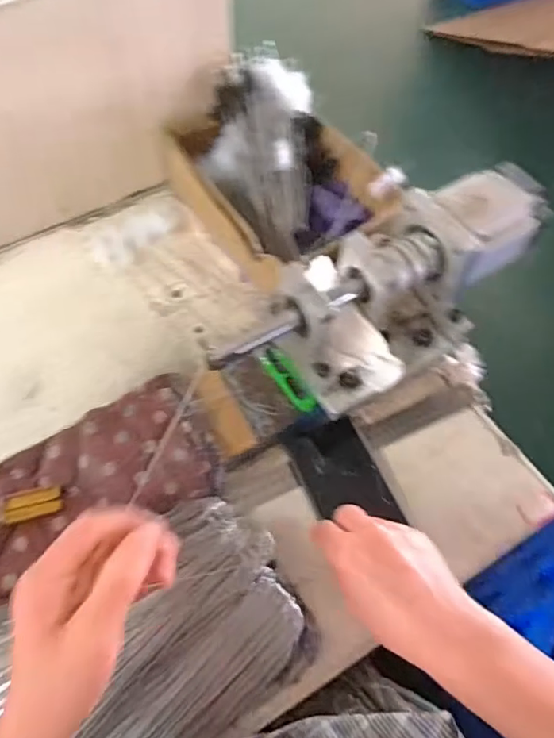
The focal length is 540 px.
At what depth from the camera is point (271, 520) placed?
1.733ft

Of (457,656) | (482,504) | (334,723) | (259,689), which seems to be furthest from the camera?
(482,504)

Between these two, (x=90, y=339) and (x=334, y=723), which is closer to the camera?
(x=334, y=723)

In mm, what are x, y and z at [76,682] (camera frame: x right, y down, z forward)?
(-100, 154, 272)

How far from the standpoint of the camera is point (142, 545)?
298mm

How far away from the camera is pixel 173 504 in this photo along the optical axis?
1.662 ft

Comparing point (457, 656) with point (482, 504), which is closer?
point (457, 656)

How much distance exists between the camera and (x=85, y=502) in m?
0.48

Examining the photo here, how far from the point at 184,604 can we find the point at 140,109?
1.849 feet

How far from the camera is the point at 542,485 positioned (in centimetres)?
55.7

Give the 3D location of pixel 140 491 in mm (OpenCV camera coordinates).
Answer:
(-120, 104, 470)

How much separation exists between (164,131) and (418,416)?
1.560 ft

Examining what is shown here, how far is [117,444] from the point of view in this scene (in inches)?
19.42

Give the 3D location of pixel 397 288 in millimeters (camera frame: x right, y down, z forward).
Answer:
(105, -74, 490)

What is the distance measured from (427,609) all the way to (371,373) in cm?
22.2

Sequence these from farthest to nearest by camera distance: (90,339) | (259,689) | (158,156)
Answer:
1. (158,156)
2. (90,339)
3. (259,689)

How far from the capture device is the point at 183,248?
71.3 centimetres

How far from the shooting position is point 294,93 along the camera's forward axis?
68.0 cm

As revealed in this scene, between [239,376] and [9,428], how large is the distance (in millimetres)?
258

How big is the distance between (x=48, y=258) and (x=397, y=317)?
0.45m

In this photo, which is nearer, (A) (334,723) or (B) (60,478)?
(A) (334,723)

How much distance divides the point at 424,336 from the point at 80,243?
45.2 centimetres

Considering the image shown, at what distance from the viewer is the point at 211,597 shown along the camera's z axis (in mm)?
461
